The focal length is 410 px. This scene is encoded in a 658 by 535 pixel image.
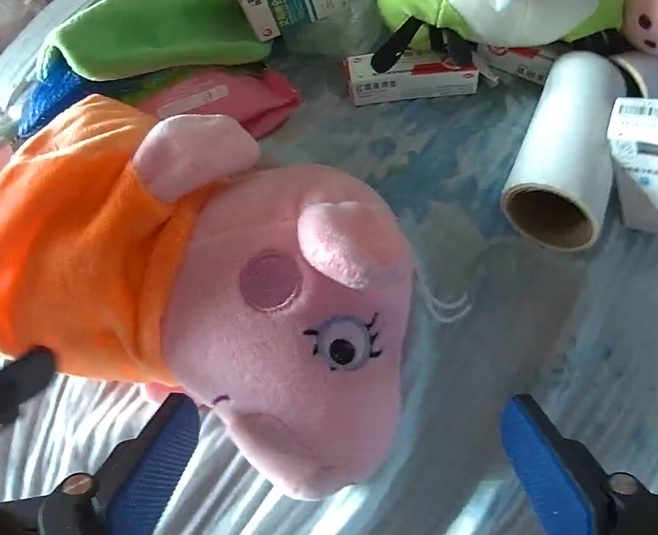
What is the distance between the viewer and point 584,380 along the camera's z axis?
13.3 centimetres

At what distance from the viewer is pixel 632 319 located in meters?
0.138

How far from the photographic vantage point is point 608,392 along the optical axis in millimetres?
129

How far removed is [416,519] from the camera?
126 millimetres

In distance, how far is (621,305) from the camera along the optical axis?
0.141 meters

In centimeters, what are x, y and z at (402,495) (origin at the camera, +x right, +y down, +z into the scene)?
(2.6, 8.3, 13.0)

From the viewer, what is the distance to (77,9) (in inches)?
14.53

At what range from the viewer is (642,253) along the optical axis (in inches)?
5.81

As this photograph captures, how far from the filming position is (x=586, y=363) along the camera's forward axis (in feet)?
0.446

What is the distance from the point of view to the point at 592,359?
136mm
